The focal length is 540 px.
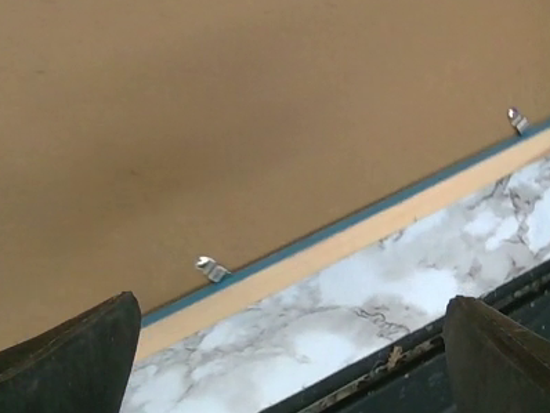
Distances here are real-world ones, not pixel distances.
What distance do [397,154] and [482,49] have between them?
7.3 centimetres

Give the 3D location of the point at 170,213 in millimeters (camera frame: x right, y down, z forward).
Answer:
(-47, 3, 253)

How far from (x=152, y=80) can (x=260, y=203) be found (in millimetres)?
74

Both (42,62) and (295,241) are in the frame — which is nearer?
(42,62)

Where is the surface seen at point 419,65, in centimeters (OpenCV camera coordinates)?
(7.4, -7.2, 27.6)

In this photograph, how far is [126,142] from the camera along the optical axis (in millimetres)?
241

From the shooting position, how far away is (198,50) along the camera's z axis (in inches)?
9.51

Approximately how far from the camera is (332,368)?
307 millimetres

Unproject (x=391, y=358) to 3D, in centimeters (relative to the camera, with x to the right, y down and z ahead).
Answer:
(7.2, 9.4, 32.5)

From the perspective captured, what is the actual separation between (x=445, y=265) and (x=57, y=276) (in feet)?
0.692

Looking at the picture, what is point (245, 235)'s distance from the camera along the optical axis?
0.266 m

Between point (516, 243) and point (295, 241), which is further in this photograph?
point (516, 243)

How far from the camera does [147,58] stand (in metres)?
0.236

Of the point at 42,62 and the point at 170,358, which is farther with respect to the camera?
the point at 170,358

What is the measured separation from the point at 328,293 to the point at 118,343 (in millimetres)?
177

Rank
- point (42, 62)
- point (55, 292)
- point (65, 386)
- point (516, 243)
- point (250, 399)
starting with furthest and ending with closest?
point (516, 243), point (250, 399), point (55, 292), point (42, 62), point (65, 386)

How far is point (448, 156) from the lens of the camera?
0.290 m

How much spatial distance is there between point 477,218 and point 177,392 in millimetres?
197

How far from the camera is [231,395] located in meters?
0.289

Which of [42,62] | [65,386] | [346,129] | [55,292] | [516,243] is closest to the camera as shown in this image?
[65,386]

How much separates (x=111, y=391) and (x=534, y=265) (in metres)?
0.299

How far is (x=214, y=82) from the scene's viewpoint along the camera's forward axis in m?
0.247

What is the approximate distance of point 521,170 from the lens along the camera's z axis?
0.319 meters
